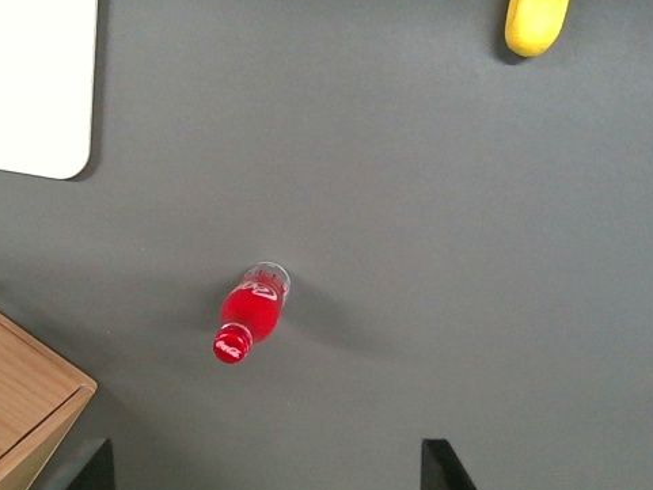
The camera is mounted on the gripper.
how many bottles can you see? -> there is one bottle.
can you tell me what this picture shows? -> a small red coca-cola bottle lies on a plain grey surface, with parts of a white object, a yellow object and a wooden box-like object at the edges and dark gripper tips at the bottom.
distance from camera to the red bottle at column 247, row 311? Measure in millimeters. Answer in a sentence. -> Relative to the camera, the red bottle at column 247, row 311 sits at a depth of 458 millimetres.
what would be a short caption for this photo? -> small bottle on a grey surface
